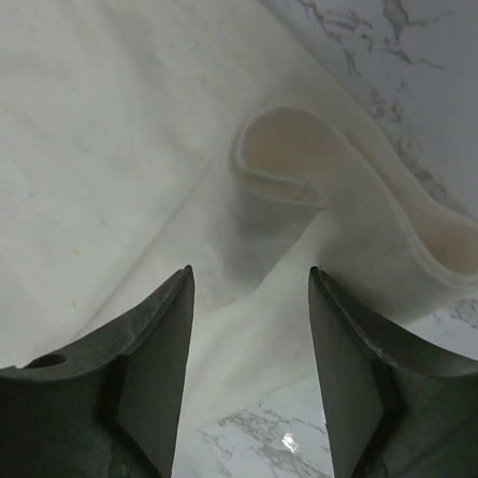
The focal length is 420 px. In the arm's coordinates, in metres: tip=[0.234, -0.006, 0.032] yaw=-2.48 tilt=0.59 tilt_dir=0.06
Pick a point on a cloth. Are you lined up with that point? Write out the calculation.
Cloth: at (93, 158)
Spot straight below the gripper: (263, 265)
Gap right in the picture ≈ -0.088 m
Gap up in the picture ≈ 0.023 m
Picture right, in the arm's axes = (cos(yaw), sin(yaw)) = (cos(-2.48), sin(-2.48)) = (-0.789, -0.614)
Picture up, in the arm's axes = (-sin(yaw), cos(yaw)) = (0.614, -0.789)
Move = gap right × picture right + gap up × picture up = -0.088 × (-0.789, -0.614) + 0.023 × (0.614, -0.789) = (0.084, 0.036) m
New position = tip + move = (0.234, -0.006) + (0.084, 0.036) = (0.318, 0.030) m
Length of the move = √(0.084² + 0.036²) = 0.091 m
Lined up (within 0.02 m)? 0.091 ≥ 0.02, so no
